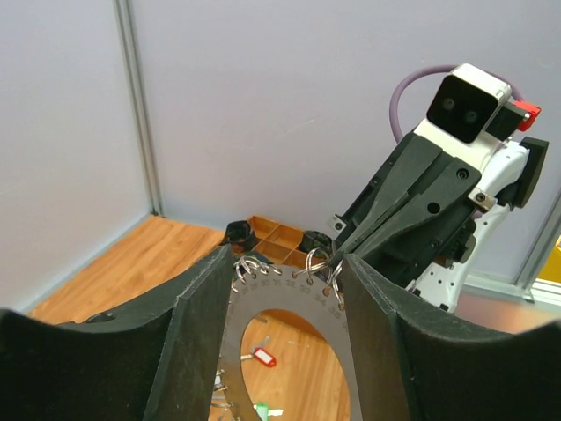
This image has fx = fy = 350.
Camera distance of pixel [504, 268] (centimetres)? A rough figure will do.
Approximately 82 centimetres

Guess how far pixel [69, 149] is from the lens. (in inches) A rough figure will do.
Approximately 30 inches

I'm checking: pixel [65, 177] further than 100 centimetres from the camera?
No

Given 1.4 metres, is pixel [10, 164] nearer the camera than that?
Yes

